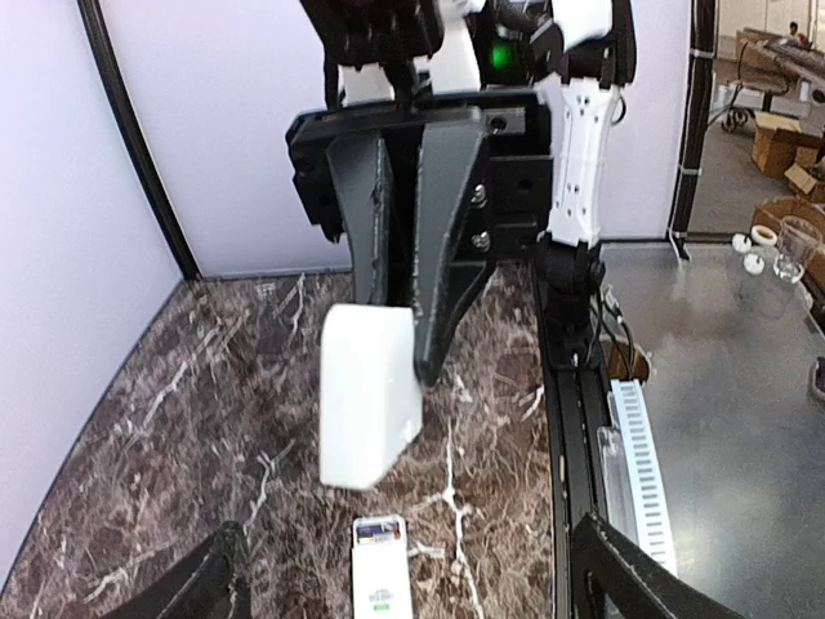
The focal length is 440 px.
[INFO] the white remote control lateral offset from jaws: Left 22 mm
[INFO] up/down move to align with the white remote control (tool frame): Down 302 mm
